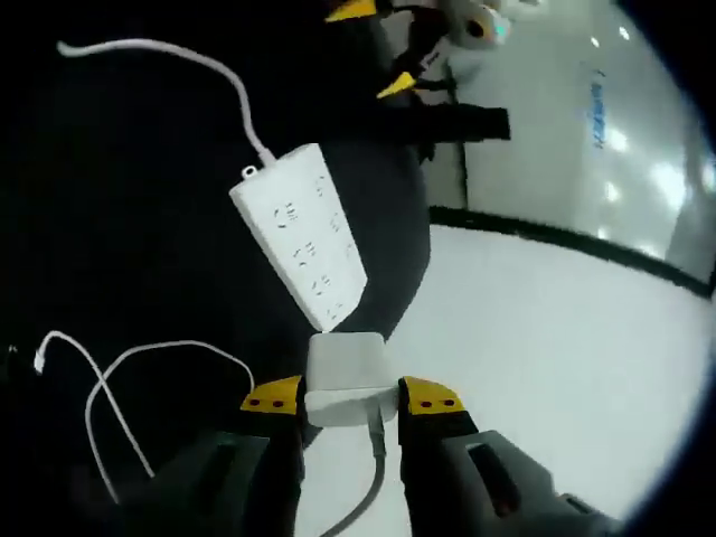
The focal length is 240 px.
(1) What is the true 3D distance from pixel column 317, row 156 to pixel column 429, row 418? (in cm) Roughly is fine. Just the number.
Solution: 23
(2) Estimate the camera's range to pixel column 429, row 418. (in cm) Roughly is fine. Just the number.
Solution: 7
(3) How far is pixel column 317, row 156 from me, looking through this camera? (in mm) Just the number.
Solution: 217
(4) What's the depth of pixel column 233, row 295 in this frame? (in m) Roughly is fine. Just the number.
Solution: 0.20
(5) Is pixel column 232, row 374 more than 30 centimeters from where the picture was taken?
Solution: no
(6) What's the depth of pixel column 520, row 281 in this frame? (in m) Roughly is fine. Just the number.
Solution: 0.54
